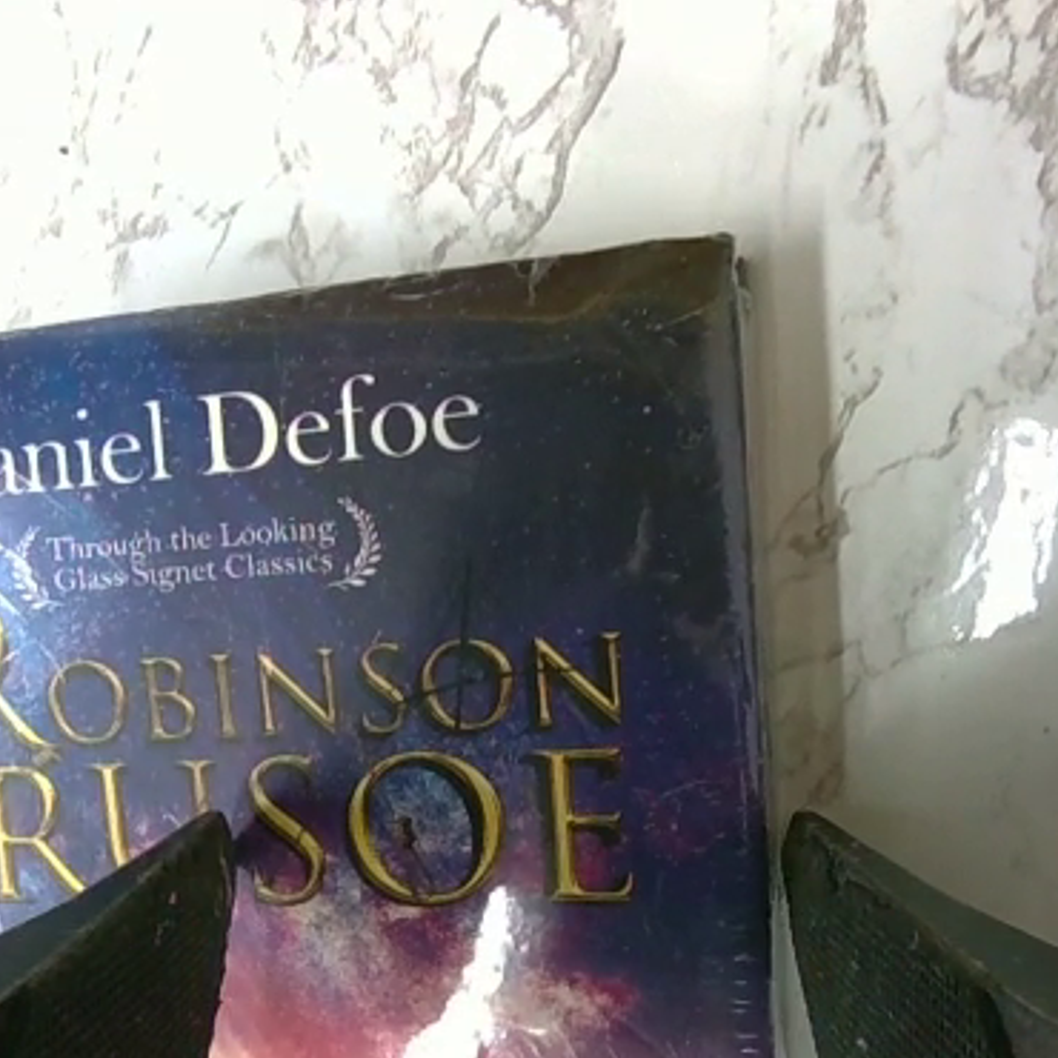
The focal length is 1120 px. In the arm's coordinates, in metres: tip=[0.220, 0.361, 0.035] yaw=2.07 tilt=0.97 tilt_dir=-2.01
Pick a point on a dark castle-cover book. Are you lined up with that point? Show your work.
Dark castle-cover book: at (361, 567)
Going straight down, the gripper lands at: (509, 833)
Offset right in the image ≈ -0.011 m
Offset up in the image ≈ 0.036 m
Image right, in the arm's axes = (cos(yaw), sin(yaw)) = (cos(2.07), sin(2.07)) = (-0.479, 0.878)
Image up, in the arm's axes = (-sin(yaw), cos(yaw)) = (-0.878, -0.479)
Move = offset right × image right + offset up × image up = -0.011 × (-0.479, 0.878) + 0.036 × (-0.878, -0.479) = (-0.026, -0.027) m
Target = tip + move = (0.220, 0.361) + (-0.026, -0.027) = (0.194, 0.334) m
Length of the move = √((-0.026)² + (-0.027)²) = 0.037 m
Lined up (within 0.02 m)? 0.037 ≥ 0.02, so no
